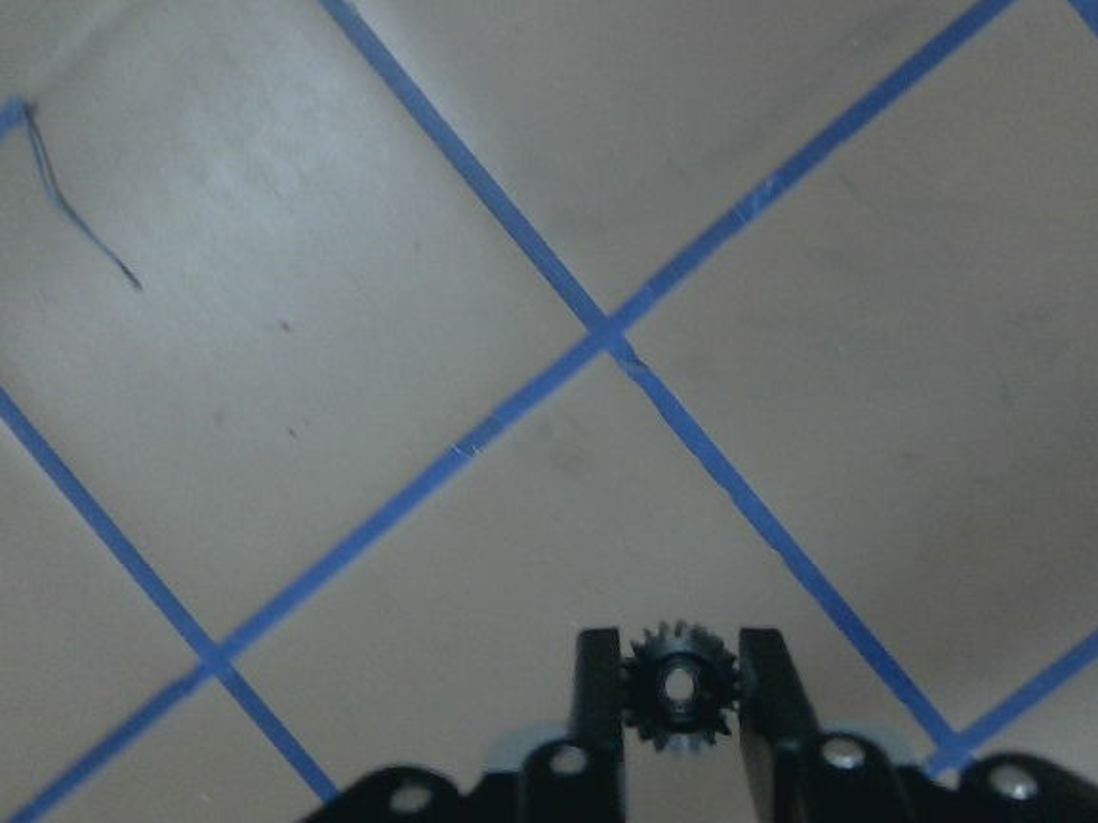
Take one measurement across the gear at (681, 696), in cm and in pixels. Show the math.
Actual size ~ 2.2 cm
Opposite edges: (681, 622), (681, 749)
Size in pixels = 749 - 622 = 127 px
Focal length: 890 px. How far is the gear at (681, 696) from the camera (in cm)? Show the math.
Distance = focal length * actual size / size in pixels = 890 * 2.2 / 127 = 15.4 cm
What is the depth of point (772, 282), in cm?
37.8
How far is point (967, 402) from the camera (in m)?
0.376
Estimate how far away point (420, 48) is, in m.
0.382
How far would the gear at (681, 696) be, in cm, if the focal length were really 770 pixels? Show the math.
Distance = focal length * actual size / size in pixels = 770 * 2.2 / 127 = 13.3 cm
